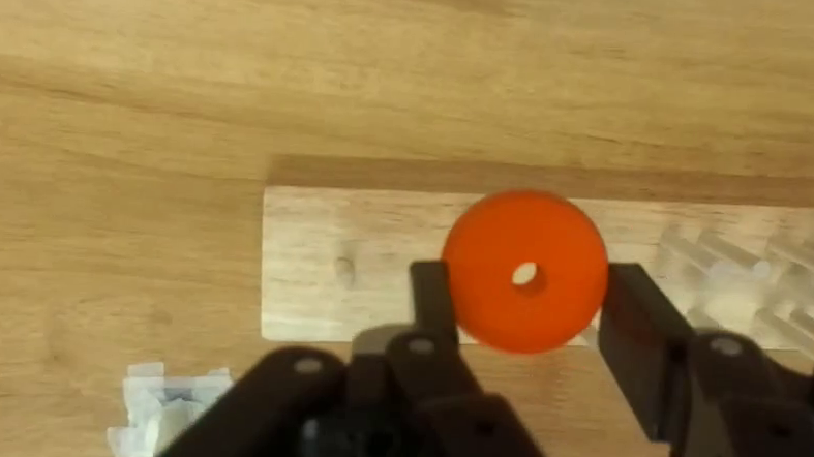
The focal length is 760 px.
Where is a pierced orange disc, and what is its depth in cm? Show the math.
Location: (524, 248)
Endpoints: (510, 191), (545, 350)
Span in pixels = √((545 - 510)² + (350 - 191)²) = 163 px
Physical span ≈ 3.5 cm
Distance from the camera = focal length × physical span / span in pixels = 760 × 3.5 / 163 = 16.3 cm
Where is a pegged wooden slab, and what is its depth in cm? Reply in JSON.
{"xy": [345, 238], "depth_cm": 25.1}
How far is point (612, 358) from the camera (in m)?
0.162
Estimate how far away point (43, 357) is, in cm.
26.1
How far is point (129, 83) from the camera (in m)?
0.244
